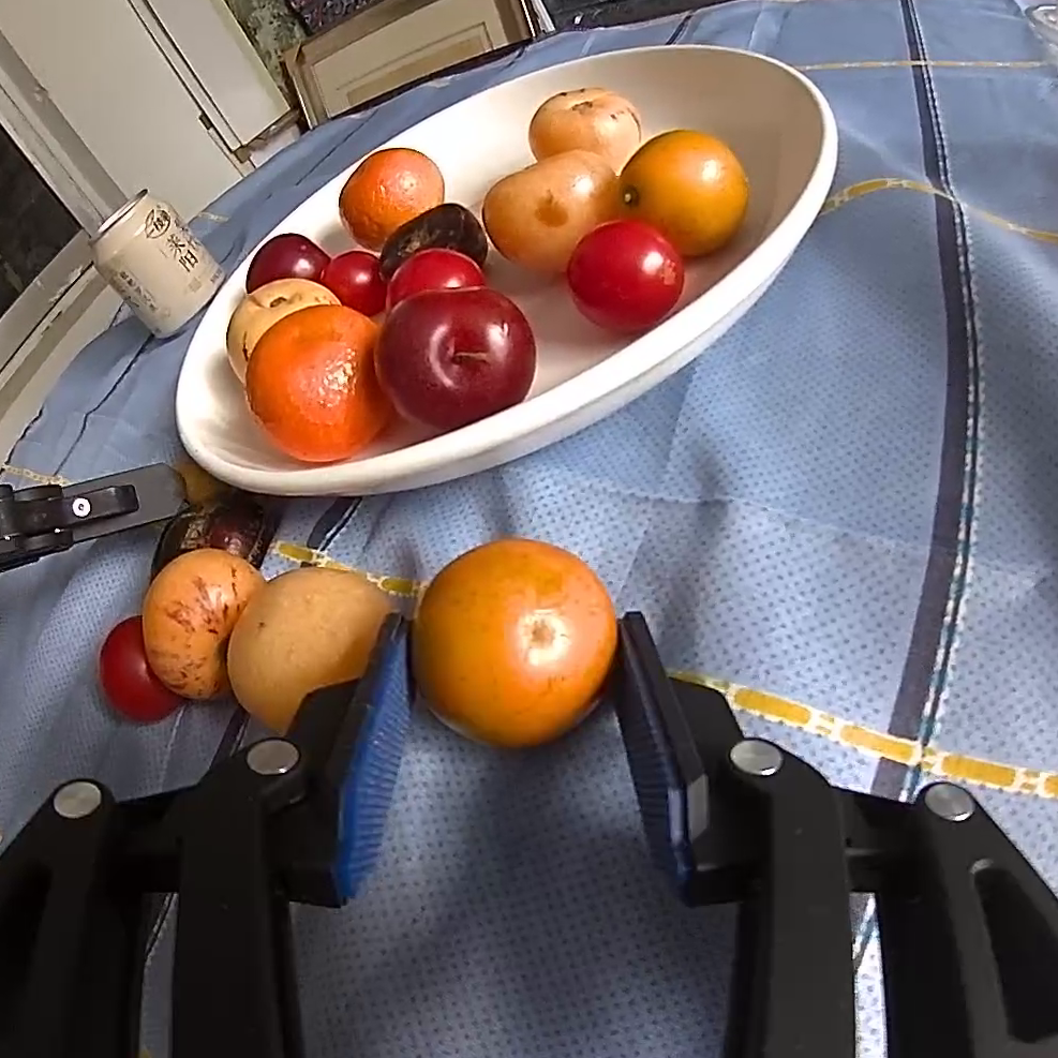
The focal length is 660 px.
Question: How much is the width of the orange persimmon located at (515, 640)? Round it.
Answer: approximately 4cm

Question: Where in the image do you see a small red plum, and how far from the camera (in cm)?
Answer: (129, 672), 16cm

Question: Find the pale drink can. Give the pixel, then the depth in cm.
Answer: (158, 263), 36cm

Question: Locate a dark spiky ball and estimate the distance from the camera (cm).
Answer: no dark spiky ball visible

